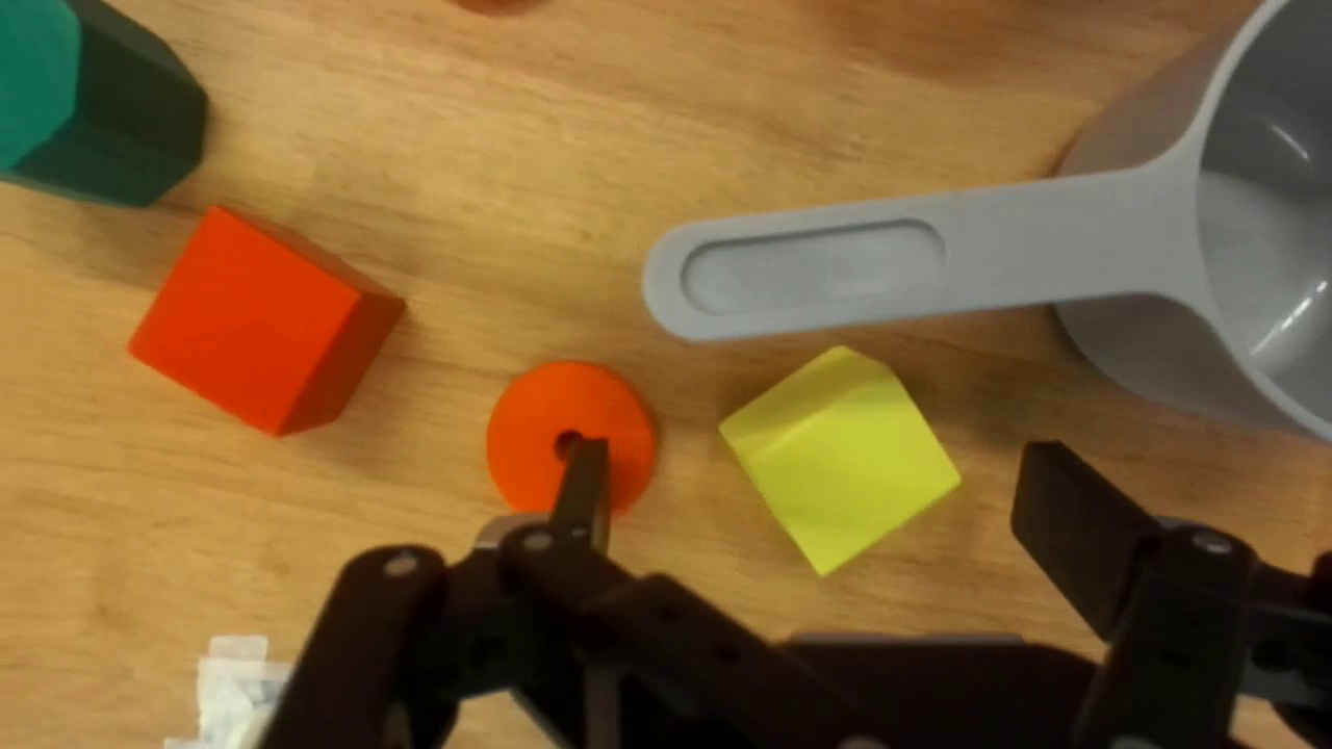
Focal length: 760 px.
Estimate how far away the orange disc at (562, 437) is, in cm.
16.1
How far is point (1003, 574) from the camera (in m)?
0.181
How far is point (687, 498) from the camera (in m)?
0.176
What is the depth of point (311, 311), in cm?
14.1
